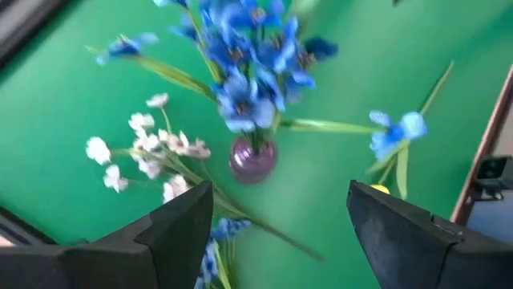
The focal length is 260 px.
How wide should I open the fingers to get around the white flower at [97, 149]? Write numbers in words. One inch
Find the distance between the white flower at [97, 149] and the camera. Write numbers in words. Fourteen inches
